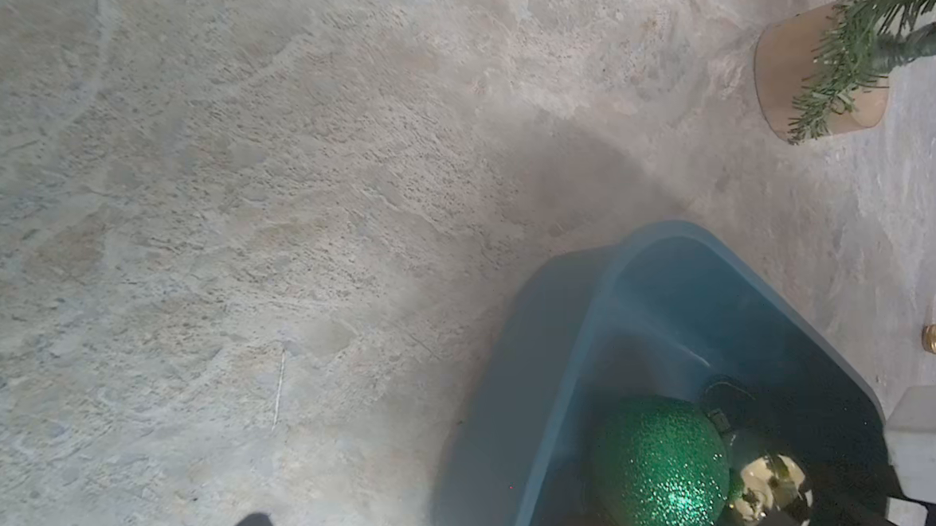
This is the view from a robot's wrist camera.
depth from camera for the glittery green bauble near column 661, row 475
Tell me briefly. From the lens, the glittery green bauble near column 661, row 475 is about 20.9 centimetres away.
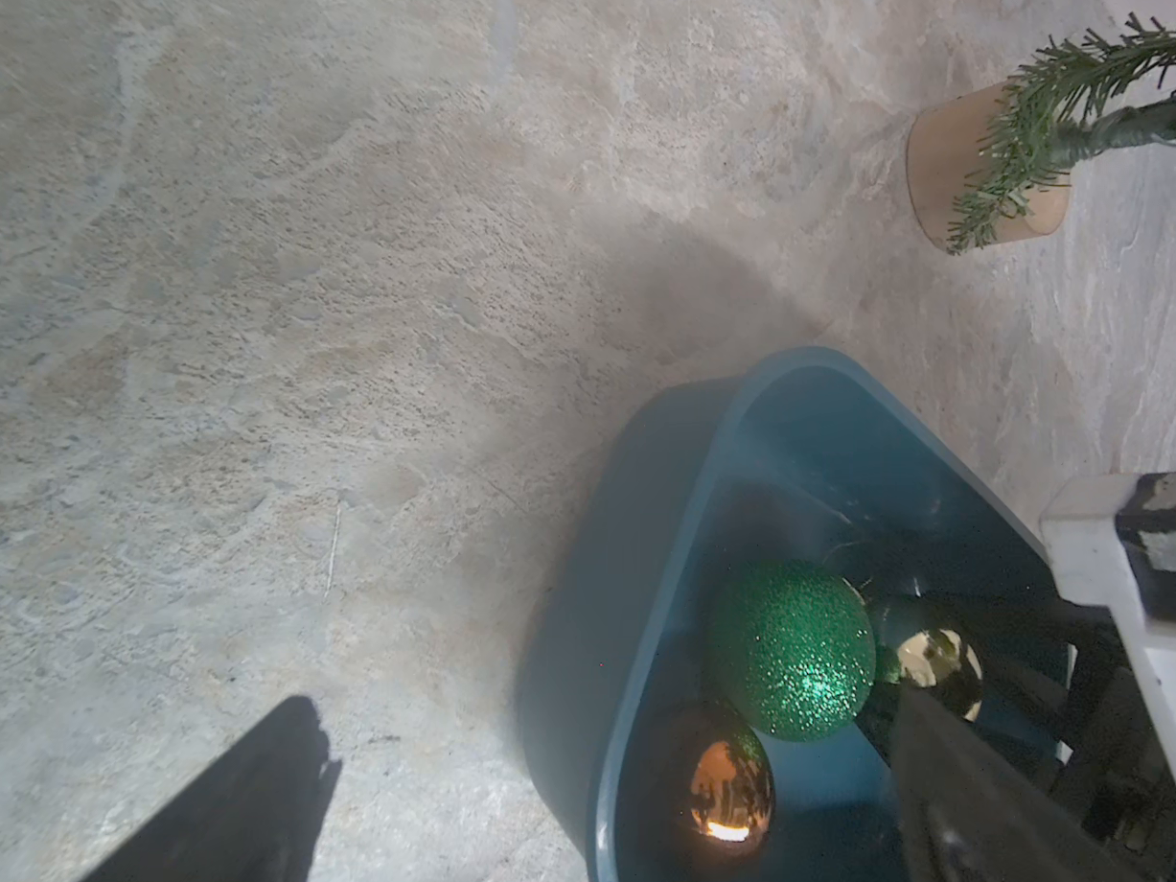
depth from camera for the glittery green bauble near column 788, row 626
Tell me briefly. From the lens, the glittery green bauble near column 788, row 626 is about 21.1 centimetres away.
